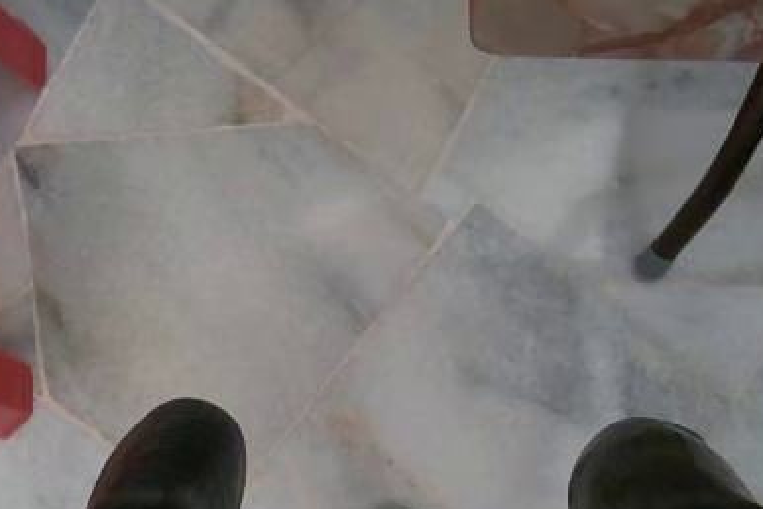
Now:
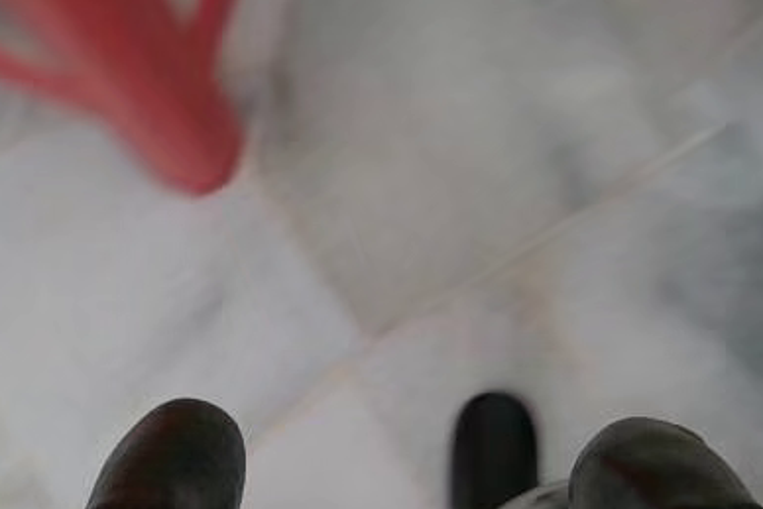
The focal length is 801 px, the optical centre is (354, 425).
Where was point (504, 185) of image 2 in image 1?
[289, 331]
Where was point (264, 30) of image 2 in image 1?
[17, 263]
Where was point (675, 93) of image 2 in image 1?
[414, 197]
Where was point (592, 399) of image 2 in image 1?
[440, 499]
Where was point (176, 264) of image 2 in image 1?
[4, 508]
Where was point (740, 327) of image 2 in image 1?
[549, 385]
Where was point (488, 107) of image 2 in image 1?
[249, 264]
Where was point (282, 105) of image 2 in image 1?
[57, 325]
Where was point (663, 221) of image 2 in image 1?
[445, 313]
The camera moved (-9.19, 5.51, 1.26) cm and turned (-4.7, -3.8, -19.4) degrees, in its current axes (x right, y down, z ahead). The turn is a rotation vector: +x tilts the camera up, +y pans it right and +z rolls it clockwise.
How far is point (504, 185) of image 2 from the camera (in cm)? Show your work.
Same point in image 1: (289, 331)
Lens distortion: small
Corrected for the turn = (289, 331) rotated by (4.7, 3.8, 19.4) degrees = (387, 257)
Shift in x = 387 - 504 = -117 px
Pixels from centre = 387 - 354 = 33 px
Depth = (focal length · move right - pixels from centre · move ahead) / shift = (801 · (-9.19) - 33 · 1.26) / (-117) = (-7361.19 - 41.58) / (-117) = -7402.77 / (-117) = 63.3 cm
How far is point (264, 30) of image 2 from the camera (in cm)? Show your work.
Same point in image 1: (17, 263)
Lens distortion: small
Corrected for the turn = (17, 263) rotated by (4.7, 3.8, 19.4) degrees = (153, 104)
Shift in x = 153 - 264 = -111 px
Pixels from centre = 153 - 354 = -201 px
Depth = (focal length · move right - pixels from centre · move ahead) / shift = (801 · (-9.19) - (-201) · 1.26) / (-111) = (-7361.19 - (-253.26)) / (-111) = -7107.93 / (-111) = 64.0 cm
